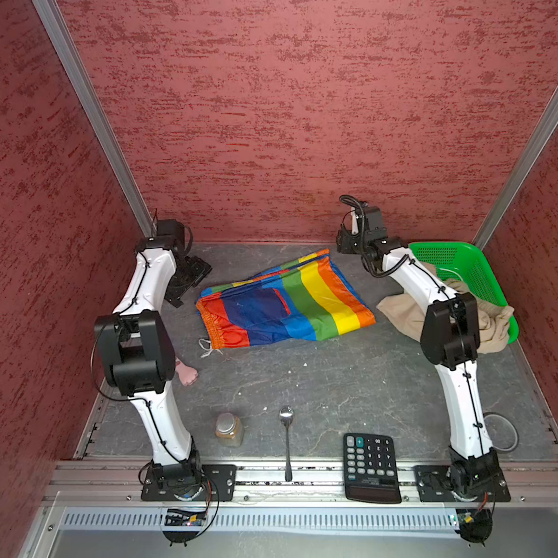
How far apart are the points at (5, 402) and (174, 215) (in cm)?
71.4
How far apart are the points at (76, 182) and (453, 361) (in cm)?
95.6
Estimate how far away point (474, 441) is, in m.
0.648
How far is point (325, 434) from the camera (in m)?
0.824
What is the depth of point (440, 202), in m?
1.134
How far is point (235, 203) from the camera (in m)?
1.130
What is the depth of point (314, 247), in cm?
124.6
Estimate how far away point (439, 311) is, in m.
0.601
